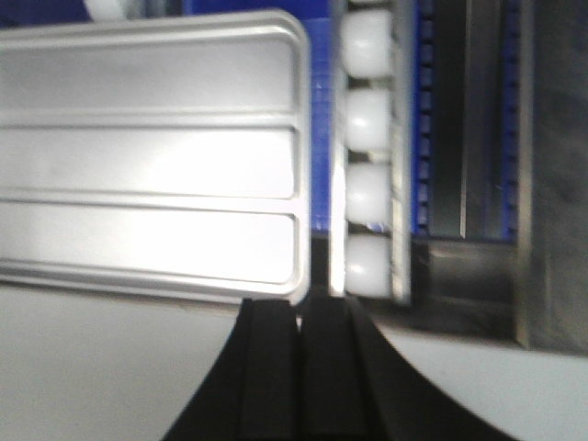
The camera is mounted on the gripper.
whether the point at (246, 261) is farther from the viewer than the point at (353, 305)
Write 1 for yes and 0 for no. 1
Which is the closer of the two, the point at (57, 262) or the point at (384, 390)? The point at (384, 390)
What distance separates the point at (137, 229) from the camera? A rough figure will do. Roughly 9 inches
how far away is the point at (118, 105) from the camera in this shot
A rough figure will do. Roughly 10 inches
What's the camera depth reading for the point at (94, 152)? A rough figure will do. Roughly 10 inches
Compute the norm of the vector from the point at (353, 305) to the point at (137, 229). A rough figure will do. Roughly 7 inches
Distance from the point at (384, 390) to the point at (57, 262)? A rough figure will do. Roughly 9 inches
